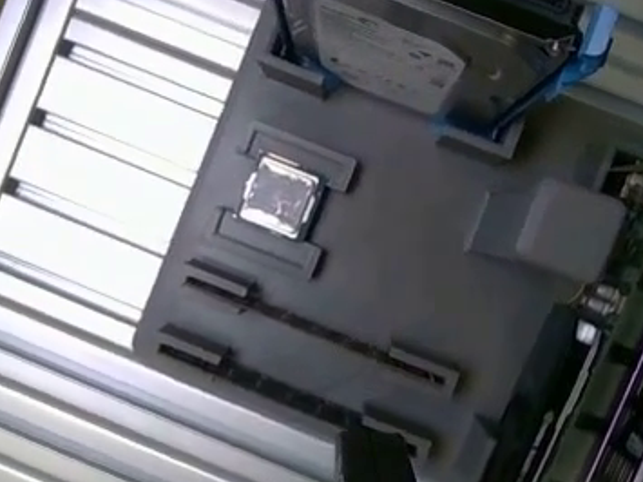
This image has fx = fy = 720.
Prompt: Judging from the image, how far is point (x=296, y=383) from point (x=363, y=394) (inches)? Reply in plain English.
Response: Between point (x=296, y=383) and point (x=363, y=394), the distance is 1.4 inches.

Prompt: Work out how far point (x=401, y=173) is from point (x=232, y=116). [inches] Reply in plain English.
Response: The vector from point (x=401, y=173) to point (x=232, y=116) has a length of 3.6 inches.

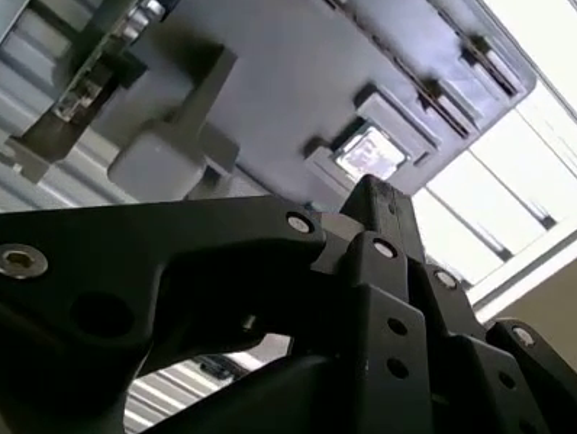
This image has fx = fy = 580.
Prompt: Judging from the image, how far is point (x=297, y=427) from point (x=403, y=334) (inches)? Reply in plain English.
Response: Between point (x=297, y=427) and point (x=403, y=334), the distance is 1.0 inches.

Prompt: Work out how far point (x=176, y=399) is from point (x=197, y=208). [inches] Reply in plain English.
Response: The vector from point (x=176, y=399) to point (x=197, y=208) has a length of 17.2 inches.

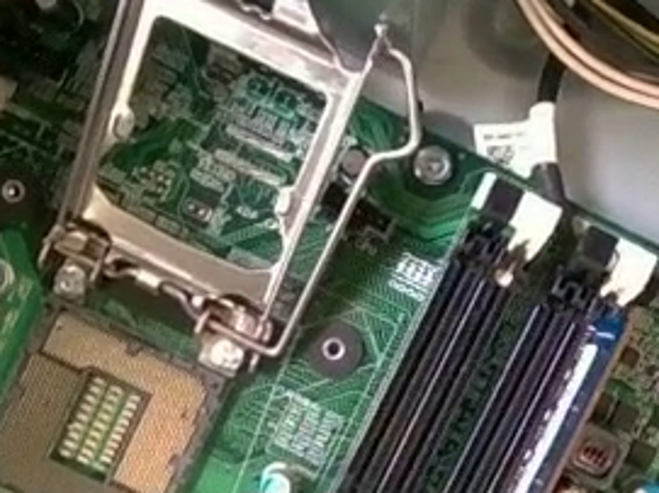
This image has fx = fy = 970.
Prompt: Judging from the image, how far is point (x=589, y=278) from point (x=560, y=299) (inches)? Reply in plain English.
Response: Between point (x=589, y=278) and point (x=560, y=299), the distance is 0.4 inches.

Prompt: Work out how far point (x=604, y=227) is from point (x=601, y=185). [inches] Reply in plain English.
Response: The vector from point (x=604, y=227) to point (x=601, y=185) has a length of 0.5 inches.

